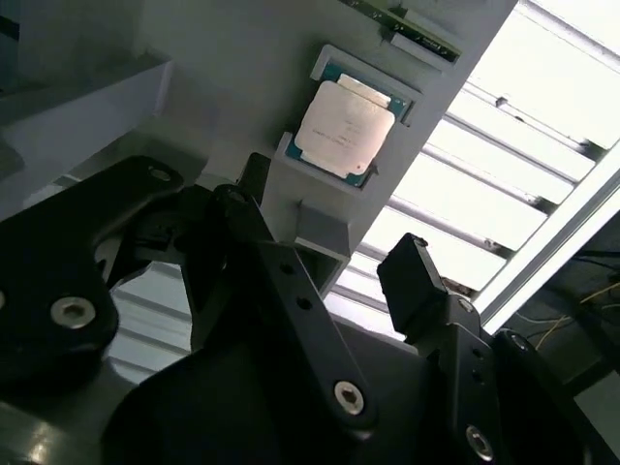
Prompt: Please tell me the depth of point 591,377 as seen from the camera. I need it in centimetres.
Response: I'd say 151.3 centimetres.

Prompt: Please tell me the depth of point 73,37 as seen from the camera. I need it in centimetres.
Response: I'd say 19.5 centimetres.

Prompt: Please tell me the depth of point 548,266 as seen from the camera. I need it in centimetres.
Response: I'd say 26.4 centimetres.

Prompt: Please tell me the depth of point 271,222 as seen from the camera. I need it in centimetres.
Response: I'd say 24.7 centimetres.

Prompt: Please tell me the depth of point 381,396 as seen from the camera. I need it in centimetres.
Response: I'd say 7.3 centimetres.

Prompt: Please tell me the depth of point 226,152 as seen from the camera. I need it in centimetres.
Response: I'd say 22.3 centimetres.

